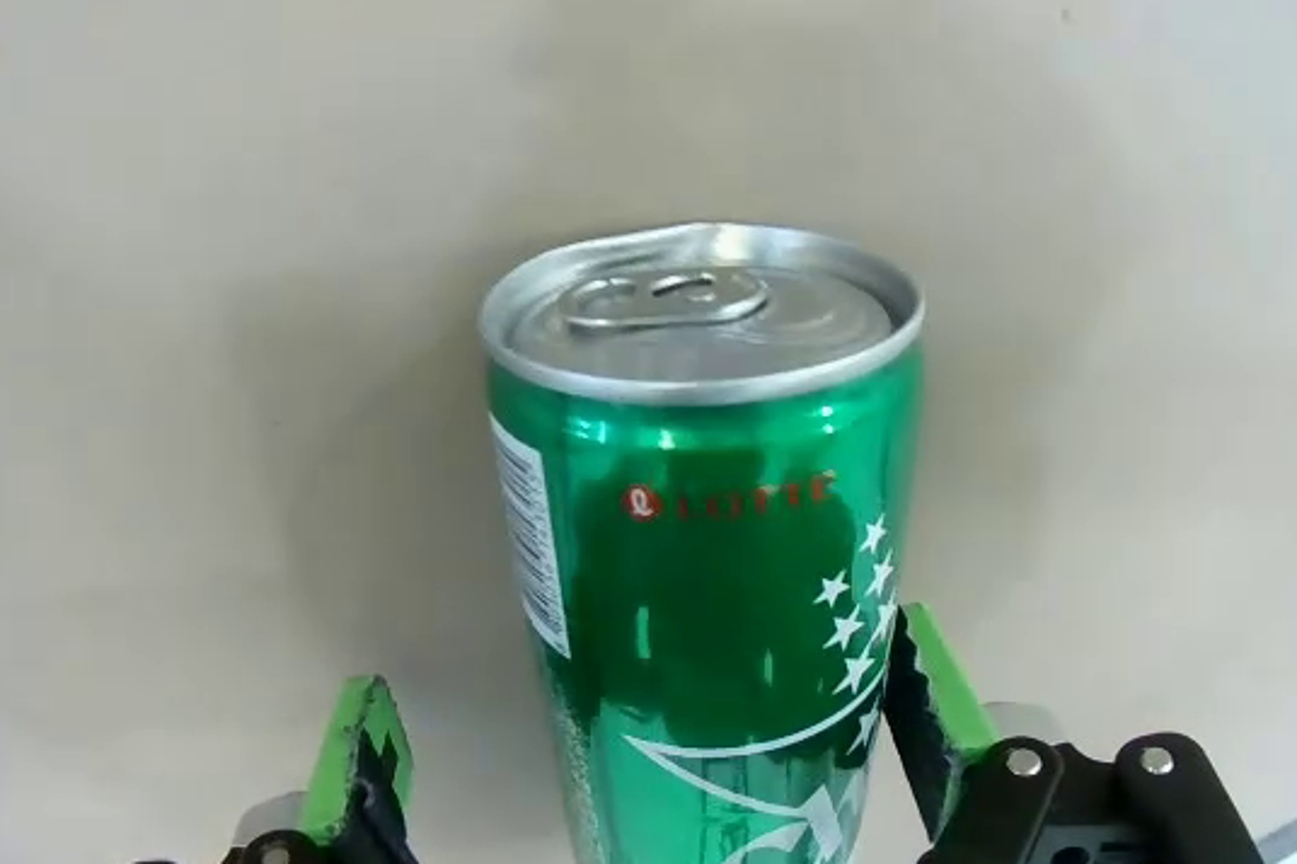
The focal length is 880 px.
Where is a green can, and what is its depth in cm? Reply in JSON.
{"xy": [705, 383], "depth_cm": 8.9}
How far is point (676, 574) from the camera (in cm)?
9.6
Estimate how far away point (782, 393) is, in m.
0.09
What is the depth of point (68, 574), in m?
0.15
